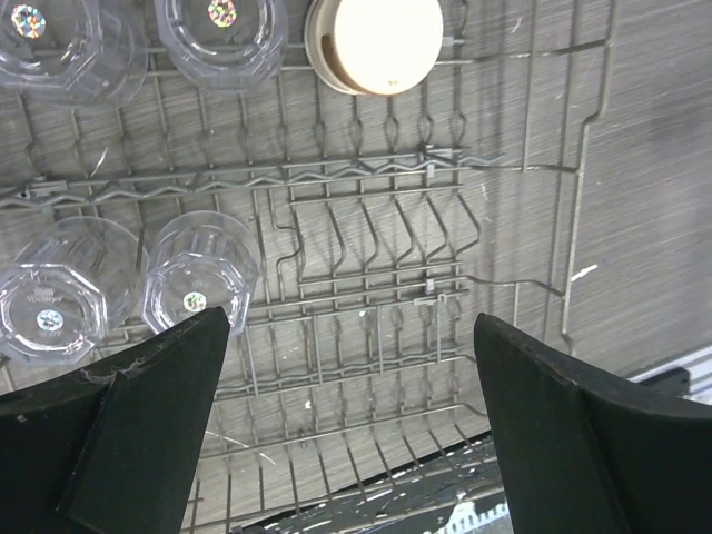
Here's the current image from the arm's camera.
**Question:** What's the camera depth reading for the rack at column 367, row 290? Answer in cm.
**Answer:** 39.1 cm.

**Question:** How far is the tan cup at column 379, row 39 located from the rack at column 367, row 290? Answer in cm.
**Answer:** 20.9 cm.

**Question:** Which one is closer to the lens, the spot at pixel column 678, row 256 or the tan cup at column 379, row 39, in this image?
**Answer:** The tan cup at column 379, row 39.

**Question:** Depth-wise, which is further back, the spot at pixel column 248, row 97 or the spot at pixel column 486, row 443?
**Answer:** The spot at pixel column 486, row 443.

**Question:** Which is farther from the spot the photo was taken from, the spot at pixel column 253, row 428 or the spot at pixel column 297, row 38?
**Answer:** The spot at pixel column 253, row 428.

**Question:** How far apart are the spot at pixel column 297, row 38 and the spot at pixel column 569, row 195 in real space, point to point? Answer in cm.
**Answer:** 28.3 cm.

